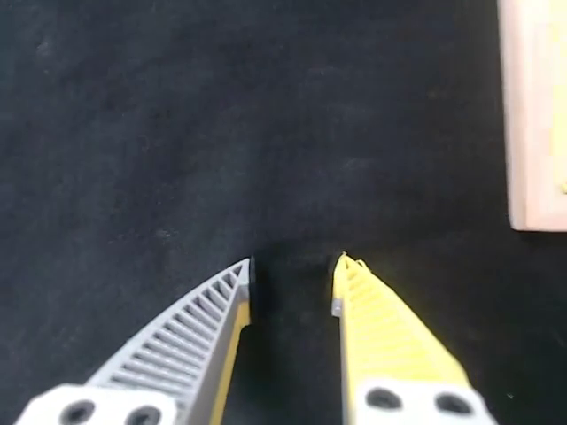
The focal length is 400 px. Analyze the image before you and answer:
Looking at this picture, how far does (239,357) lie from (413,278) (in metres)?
0.059

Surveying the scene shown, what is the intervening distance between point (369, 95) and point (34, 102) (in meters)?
0.107

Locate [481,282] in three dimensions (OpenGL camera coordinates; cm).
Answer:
(6.2, -2.3, -12.1)

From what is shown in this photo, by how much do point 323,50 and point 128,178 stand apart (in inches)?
2.89

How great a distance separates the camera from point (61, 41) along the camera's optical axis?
13.1cm

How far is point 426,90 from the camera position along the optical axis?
123 mm

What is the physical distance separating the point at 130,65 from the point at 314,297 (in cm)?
9.3

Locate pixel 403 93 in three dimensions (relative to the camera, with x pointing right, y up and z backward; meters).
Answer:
(0.040, 0.035, -0.123)

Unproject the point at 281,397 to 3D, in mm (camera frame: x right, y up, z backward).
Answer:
(2, -59, -125)

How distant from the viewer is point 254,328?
0.412ft

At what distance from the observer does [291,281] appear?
125 millimetres

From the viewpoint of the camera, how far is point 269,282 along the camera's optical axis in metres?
0.125

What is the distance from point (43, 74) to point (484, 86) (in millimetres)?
138

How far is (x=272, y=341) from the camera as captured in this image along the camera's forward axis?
0.125 m

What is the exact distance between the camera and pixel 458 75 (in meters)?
0.122

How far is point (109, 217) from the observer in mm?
129

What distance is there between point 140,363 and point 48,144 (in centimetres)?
8.4

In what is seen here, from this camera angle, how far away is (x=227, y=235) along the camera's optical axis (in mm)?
126
